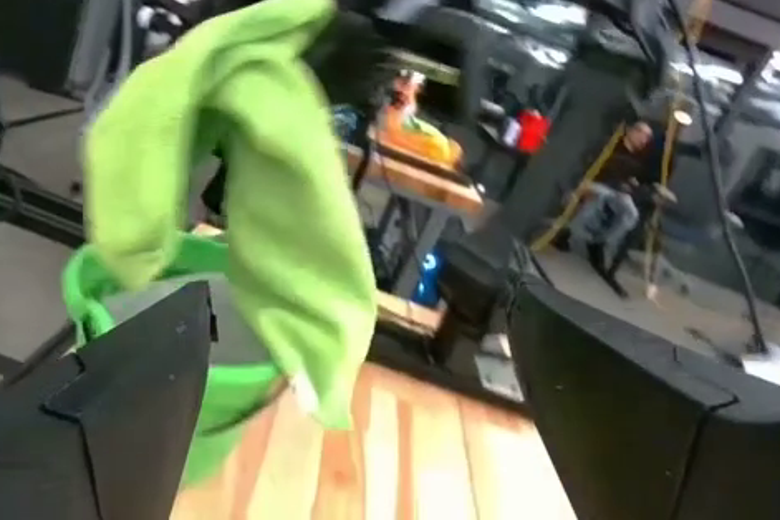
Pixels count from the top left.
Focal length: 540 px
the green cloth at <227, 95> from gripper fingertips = 17.4 centimetres
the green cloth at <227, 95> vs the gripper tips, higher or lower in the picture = higher
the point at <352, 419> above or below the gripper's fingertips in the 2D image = below
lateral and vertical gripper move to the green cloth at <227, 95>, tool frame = 5.5 centimetres left, then 2.0 centimetres up
